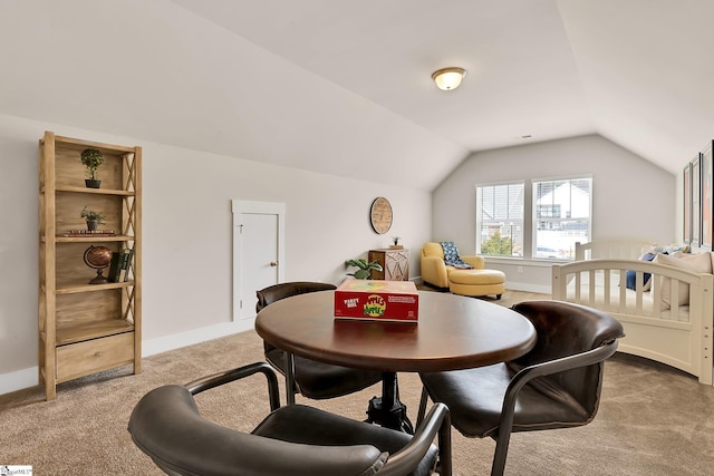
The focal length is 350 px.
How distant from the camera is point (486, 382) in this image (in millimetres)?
1401

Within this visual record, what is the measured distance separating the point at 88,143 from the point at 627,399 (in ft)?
13.5

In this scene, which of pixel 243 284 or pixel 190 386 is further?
pixel 243 284

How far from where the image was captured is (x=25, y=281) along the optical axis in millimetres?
2508

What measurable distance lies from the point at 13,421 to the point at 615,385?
3.92 m

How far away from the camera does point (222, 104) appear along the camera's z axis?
3180 mm

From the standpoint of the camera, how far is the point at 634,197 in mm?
5324

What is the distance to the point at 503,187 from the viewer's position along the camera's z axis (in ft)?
21.5

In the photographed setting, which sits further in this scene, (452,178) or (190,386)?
(452,178)

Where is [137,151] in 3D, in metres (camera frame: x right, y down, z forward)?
(-1.69, -0.67, 2.71)

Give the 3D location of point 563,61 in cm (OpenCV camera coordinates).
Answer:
(185, -157, 313)

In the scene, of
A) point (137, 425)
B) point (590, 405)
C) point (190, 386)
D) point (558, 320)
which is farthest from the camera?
point (558, 320)

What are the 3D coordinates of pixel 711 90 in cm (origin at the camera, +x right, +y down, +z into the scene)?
(240, -100, 238)

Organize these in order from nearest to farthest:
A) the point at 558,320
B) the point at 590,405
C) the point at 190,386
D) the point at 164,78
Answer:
the point at 190,386 < the point at 590,405 < the point at 558,320 < the point at 164,78

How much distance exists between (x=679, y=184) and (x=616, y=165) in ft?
2.93

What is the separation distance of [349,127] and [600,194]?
13.8 ft

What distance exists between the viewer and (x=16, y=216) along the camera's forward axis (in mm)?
2451

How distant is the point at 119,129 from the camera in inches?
115

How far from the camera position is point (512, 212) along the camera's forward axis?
6469 mm

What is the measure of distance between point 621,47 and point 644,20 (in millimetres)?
456

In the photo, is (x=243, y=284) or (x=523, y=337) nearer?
(x=523, y=337)

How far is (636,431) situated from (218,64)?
374 centimetres

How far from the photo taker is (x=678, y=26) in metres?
1.97
